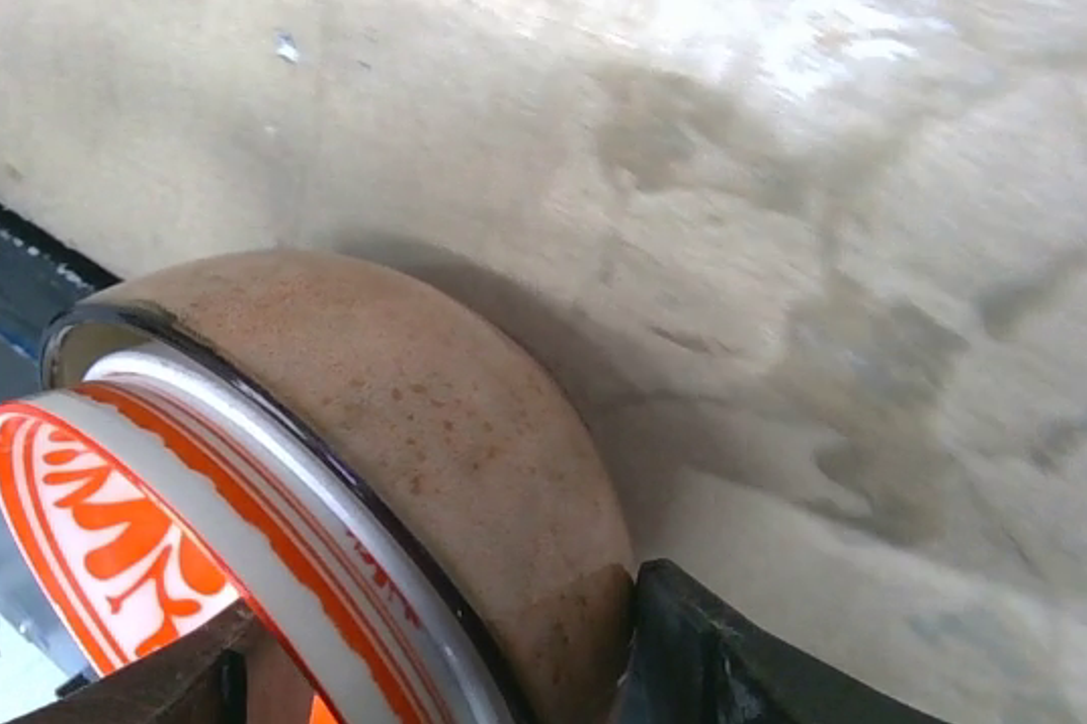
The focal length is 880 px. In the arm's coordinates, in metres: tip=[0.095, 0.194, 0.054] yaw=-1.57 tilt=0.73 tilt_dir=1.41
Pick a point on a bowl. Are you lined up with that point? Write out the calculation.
Bowl: pixel (424, 417)
Where the gripper would land if it went straight down: (623, 444)
Error right in the picture ≈ -0.006 m
Error up in the picture ≈ 0.035 m
Picture right, in the arm's axes = (cos(yaw), sin(yaw)) = (cos(-1.57), sin(-1.57)) = (0.001, -1.000)
Picture up, in the arm's axes = (-sin(yaw), cos(yaw)) = (1.000, 0.001)
Move = error right × picture right + error up × picture up = -0.006 × (0.001, -1.000) + 0.035 × (1.000, 0.001) = (0.035, 0.006) m
New position = tip + move = (0.095, 0.194) + (0.035, 0.006) = (0.130, 0.200) m
Distance to move = √(0.035² + 0.006²) = 0.036 m
Lined up (within 0.02 m)? 0.036 ≥ 0.02, so no
